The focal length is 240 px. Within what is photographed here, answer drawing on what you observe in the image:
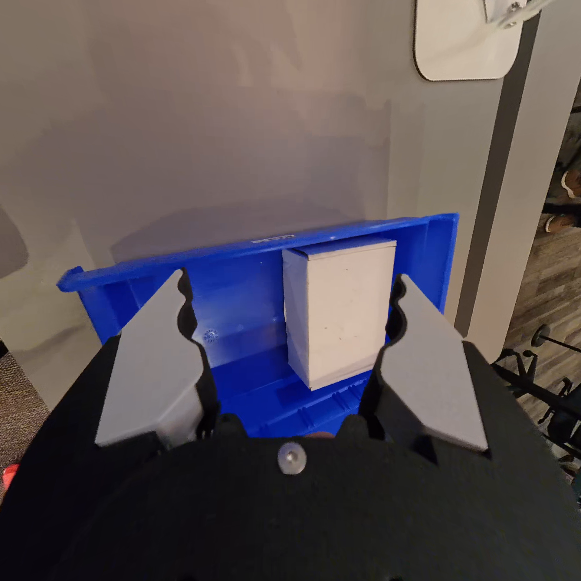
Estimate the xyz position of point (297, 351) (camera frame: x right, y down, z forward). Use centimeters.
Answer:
(0.8, 7.1, 28.1)

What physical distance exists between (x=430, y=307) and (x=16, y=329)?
0.29 metres

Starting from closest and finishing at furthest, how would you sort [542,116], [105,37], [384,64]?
[105,37] < [384,64] < [542,116]

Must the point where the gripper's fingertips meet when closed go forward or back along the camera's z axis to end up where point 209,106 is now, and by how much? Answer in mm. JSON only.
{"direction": "forward", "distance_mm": 47}

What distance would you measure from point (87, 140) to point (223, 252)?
0.14m

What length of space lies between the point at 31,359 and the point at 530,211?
710mm

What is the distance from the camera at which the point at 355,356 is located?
0.28 metres

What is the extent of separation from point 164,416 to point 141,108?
22.3 centimetres

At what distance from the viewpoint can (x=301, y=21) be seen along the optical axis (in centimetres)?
20.5

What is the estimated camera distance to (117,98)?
17.6cm

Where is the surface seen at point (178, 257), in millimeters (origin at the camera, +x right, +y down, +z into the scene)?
(-66, -19, 142)

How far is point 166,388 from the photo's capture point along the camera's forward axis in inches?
2.64

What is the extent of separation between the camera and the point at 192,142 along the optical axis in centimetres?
20.3

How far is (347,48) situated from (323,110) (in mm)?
56

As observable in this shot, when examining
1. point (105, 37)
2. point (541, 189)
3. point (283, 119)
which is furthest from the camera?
point (541, 189)

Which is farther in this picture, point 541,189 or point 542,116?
point 541,189

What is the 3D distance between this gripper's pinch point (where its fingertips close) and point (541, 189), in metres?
0.54

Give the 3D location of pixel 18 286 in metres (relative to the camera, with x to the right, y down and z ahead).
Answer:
(-0.208, -0.003, 0.187)

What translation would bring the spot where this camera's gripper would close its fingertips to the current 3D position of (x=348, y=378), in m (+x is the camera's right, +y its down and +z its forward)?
(0.075, 0.128, 0.164)

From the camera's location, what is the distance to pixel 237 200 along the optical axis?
0.759 feet

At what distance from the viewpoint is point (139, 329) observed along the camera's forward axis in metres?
0.09

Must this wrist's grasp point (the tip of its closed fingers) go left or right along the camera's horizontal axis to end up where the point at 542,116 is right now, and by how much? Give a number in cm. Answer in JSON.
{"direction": "right", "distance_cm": 37.5}

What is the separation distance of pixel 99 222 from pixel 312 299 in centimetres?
18.8

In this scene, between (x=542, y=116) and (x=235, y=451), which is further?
(x=542, y=116)

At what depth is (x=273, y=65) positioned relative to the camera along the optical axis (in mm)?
208

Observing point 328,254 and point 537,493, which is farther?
point 328,254

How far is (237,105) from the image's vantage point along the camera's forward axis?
0.21 meters
